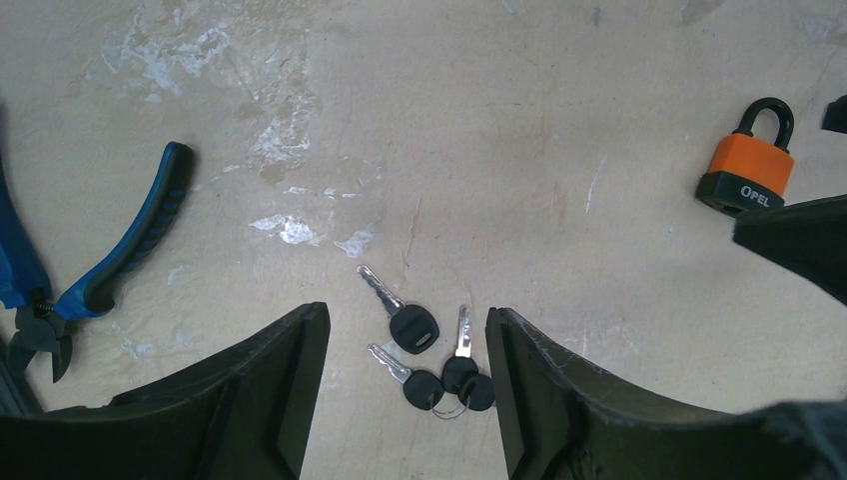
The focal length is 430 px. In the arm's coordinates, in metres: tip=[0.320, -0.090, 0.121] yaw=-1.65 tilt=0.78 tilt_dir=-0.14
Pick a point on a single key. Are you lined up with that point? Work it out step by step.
Single key: at (412, 328)
Where the gripper would land if lowered straight down: (403, 271)
Error right in the picture ≈ 0.005 m
Error up in the picture ≈ -0.033 m
Picture right, in the arm's axes = (cos(yaw), sin(yaw)) = (cos(-1.65), sin(-1.65)) = (-0.079, -0.997)
Picture up, in the arm's axes = (-sin(yaw), cos(yaw)) = (0.997, -0.079)
Move = error right * picture right + error up * picture up = 0.005 * (-0.079, -0.997) + (-0.033) * (0.997, -0.079) = (-0.033, -0.002) m
New position = tip + move = (0.320, -0.090) + (-0.033, -0.002) = (0.287, -0.092) m
Distance to move = sqrt((-0.033)^2 + (-0.002)^2) = 0.033 m
Lined up (within 0.02 m)? 0.033 >= 0.02, so no
